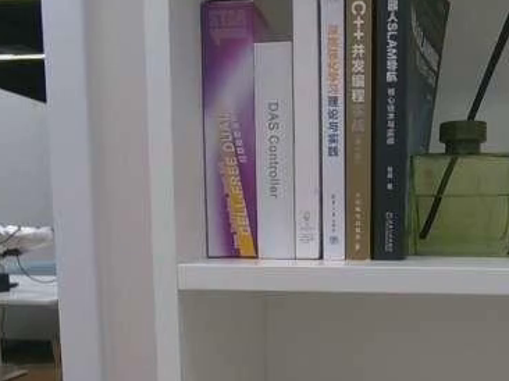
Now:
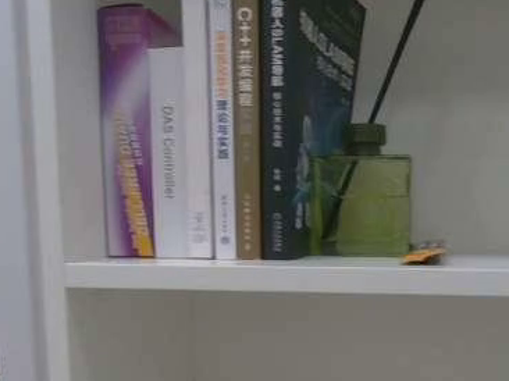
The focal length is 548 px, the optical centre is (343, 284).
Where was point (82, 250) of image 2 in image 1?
[189, 251]
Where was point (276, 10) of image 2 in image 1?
[391, 3]
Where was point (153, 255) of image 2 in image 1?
[256, 255]
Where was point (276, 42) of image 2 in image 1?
[390, 36]
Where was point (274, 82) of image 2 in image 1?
[389, 78]
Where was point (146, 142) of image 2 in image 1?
[250, 139]
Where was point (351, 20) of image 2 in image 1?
[438, 14]
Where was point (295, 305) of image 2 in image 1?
[371, 305]
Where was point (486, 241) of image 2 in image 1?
out of view
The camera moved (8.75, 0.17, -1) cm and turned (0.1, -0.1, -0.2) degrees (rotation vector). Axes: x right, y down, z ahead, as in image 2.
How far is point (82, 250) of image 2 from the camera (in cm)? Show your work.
Same point in image 1: (189, 251)
Lens distortion: small
With the camera's turn undone = (189, 251) rotated by (-0.1, 0.1, 0.2) degrees = (190, 251)
Shift in x = 190 - 82 = 108 px
Pixels from centre = 190 - 343 = -153 px
Depth = (focal length * move right - pixels from centre * move ahead) / shift = (548 * 8.75 - (-153) * (-1)) / 108 = (4795 - 153) / 108 = 4642 / 108 = 43.0 cm
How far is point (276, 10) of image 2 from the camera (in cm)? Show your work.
Same point in image 1: (391, 3)
Lens distortion: small
With the camera's turn undone = (391, 3) rotated by (-0.1, 0.1, 0.2) degrees = (393, 4)
Shift in x = 393 - 276 = 117 px
Pixels from centre = 393 - 343 = 50 px
Depth = (focal length * move right - pixels from centre * move ahead) / shift = (548 * 8.75 - 50 * (-1)) / 117 = (4795 - (-50)) / 117 = 4845 / 117 = 41.4 cm
